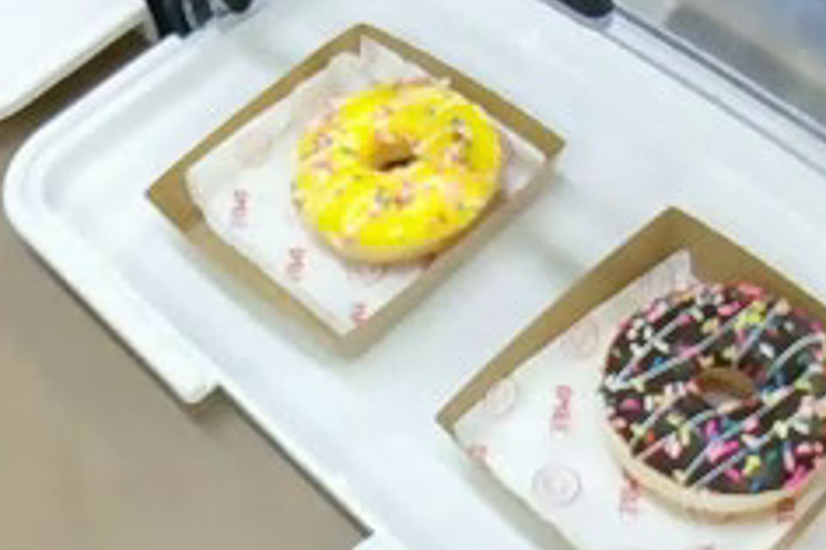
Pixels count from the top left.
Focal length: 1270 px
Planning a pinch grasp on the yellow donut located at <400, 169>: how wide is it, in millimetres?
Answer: 92 millimetres
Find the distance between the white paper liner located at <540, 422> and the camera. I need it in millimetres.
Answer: 501 millimetres
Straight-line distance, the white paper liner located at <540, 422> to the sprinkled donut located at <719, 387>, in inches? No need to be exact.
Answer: 3 inches
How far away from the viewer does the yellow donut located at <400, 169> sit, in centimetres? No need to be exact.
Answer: 54 centimetres
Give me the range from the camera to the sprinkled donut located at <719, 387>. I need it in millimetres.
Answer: 471 millimetres
